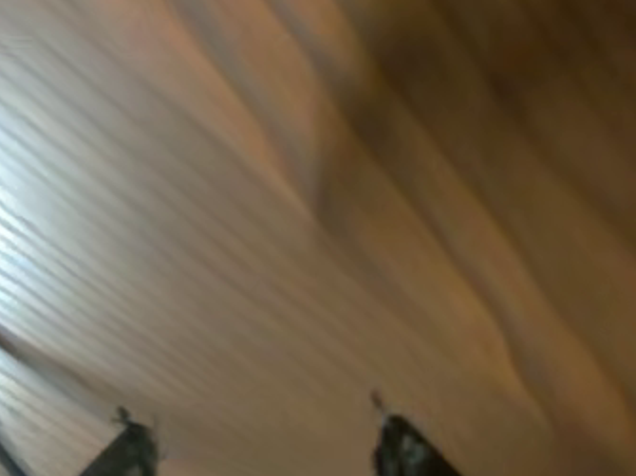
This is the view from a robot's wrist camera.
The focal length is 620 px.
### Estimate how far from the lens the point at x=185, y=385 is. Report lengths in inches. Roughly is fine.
That's 7 in.

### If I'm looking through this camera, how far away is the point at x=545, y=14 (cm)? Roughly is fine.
It's 15 cm away.

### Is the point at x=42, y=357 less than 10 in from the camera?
yes

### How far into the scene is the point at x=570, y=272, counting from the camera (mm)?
I'd estimate 177 mm.

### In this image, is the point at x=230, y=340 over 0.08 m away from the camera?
yes

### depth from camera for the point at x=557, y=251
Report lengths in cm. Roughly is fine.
Roughly 17 cm from the viewpoint.

